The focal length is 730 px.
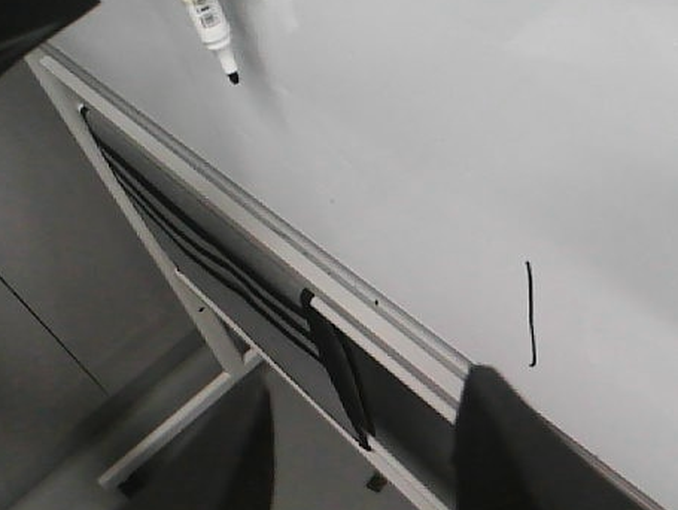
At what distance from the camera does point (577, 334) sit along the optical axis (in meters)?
0.29

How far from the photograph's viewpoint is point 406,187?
32.4 cm

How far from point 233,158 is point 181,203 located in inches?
9.32

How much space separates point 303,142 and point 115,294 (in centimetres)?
92.8

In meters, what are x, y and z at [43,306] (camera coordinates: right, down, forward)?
(-0.451, 0.078, 1.150)

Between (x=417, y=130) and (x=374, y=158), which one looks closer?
(x=417, y=130)

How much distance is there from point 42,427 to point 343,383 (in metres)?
0.79

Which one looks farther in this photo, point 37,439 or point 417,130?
point 37,439

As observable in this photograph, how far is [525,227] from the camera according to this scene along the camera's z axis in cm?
27.1

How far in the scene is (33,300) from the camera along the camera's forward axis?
1.13 meters

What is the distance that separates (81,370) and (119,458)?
19.7cm

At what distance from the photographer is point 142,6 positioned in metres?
0.44

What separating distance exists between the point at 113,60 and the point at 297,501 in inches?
35.81

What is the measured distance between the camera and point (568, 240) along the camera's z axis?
25.6 cm

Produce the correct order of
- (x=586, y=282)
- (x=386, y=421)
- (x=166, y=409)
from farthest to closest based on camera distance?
(x=166, y=409)
(x=386, y=421)
(x=586, y=282)

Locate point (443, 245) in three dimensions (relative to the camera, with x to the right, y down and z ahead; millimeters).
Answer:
(48, -4, 333)

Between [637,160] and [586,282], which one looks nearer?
[637,160]

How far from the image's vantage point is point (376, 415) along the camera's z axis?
75.1cm

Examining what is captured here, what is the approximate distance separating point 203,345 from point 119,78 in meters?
0.92

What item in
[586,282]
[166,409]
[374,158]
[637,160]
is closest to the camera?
[637,160]

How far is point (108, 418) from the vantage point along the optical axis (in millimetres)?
1384

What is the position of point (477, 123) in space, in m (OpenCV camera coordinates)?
(0.049, -0.046, 0.252)

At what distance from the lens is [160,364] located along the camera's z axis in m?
1.40
